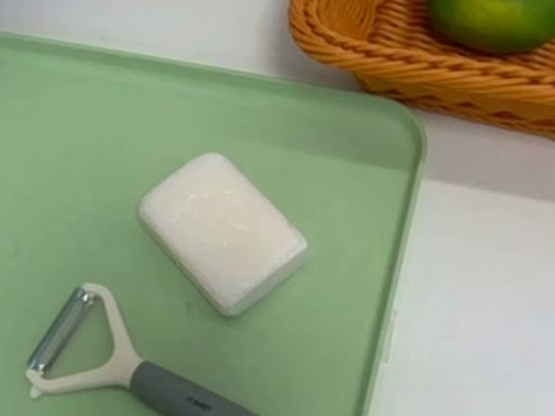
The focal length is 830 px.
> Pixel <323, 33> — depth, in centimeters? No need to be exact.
44
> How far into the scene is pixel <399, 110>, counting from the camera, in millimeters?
505
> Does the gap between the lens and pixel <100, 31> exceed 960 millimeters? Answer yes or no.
no
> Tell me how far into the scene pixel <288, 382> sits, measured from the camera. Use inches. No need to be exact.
17
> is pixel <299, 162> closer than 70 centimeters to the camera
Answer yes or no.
yes
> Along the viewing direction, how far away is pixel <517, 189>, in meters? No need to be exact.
0.49
